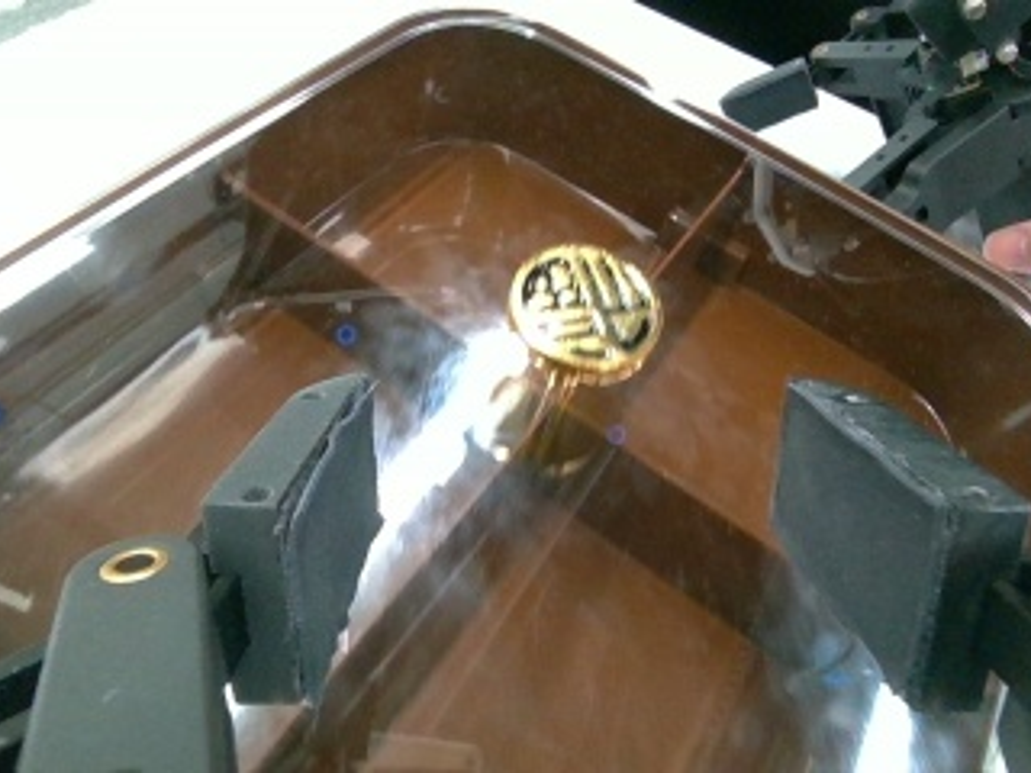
Not the length, the width: how wide is the round gold knob at 581,310? ~3.2 cm
